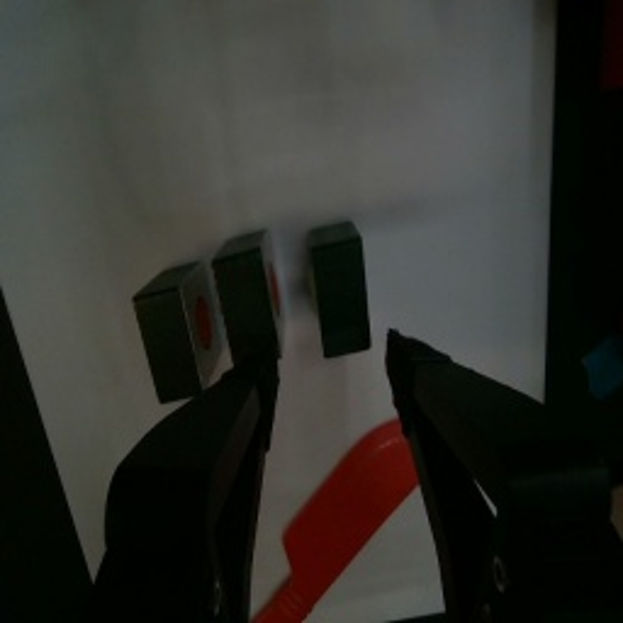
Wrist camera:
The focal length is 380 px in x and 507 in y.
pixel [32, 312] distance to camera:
17.9 cm.
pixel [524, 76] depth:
16.2 cm.
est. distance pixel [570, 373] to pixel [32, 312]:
27.0 cm.
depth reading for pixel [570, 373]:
19.7 cm.
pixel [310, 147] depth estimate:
16.6 cm.
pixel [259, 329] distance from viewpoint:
15.4 cm.
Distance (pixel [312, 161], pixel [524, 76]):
9.5 cm.
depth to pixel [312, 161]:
16.8 cm.
